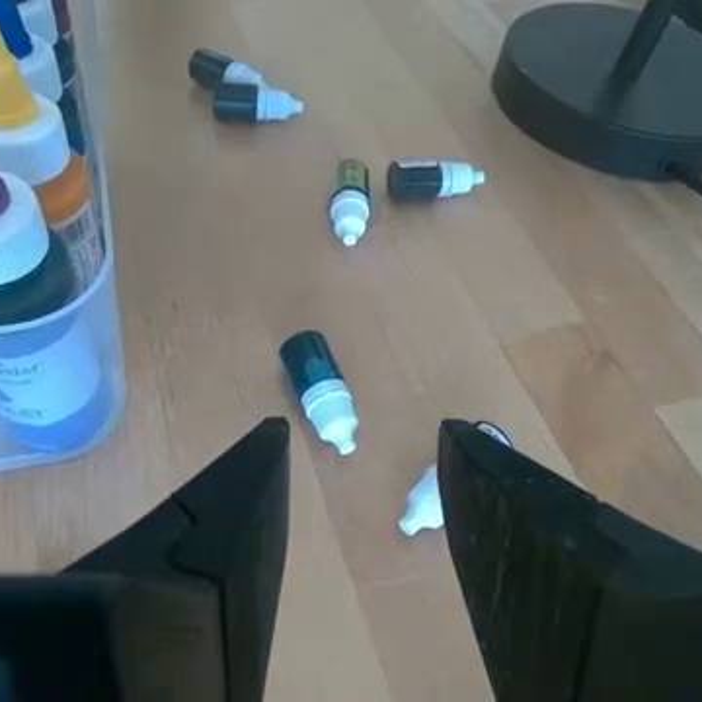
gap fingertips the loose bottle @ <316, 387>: 11.9cm.
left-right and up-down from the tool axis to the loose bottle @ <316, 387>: Left by 0.8cm / down by 3.6cm.
